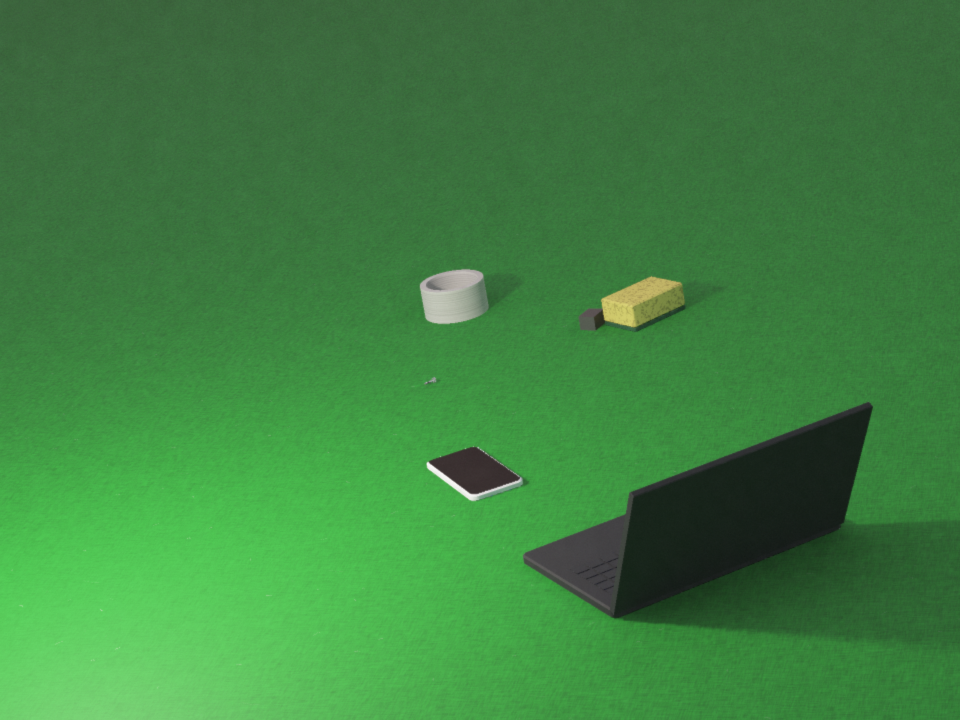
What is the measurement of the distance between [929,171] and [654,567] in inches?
58.42

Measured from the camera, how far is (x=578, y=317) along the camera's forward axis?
362.4 centimetres

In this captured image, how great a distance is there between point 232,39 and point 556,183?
64.88 inches

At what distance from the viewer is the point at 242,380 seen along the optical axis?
12.030 feet

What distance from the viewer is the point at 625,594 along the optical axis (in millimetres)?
2750

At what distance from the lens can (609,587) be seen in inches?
110.90

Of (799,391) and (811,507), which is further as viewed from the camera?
(799,391)

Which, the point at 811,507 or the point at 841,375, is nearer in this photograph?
the point at 811,507

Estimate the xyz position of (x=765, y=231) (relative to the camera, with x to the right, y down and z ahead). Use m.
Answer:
(0.427, -0.192, 3.899)

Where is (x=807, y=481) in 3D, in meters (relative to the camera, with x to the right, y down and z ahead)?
(0.350, 0.130, 2.788)

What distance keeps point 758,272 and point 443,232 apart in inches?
24.90

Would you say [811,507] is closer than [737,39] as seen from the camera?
Yes

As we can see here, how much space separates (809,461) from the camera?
9.065ft

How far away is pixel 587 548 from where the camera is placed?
2.92 metres

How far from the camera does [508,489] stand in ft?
10.30

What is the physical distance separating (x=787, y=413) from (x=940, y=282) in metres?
0.46

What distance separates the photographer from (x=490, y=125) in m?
4.72
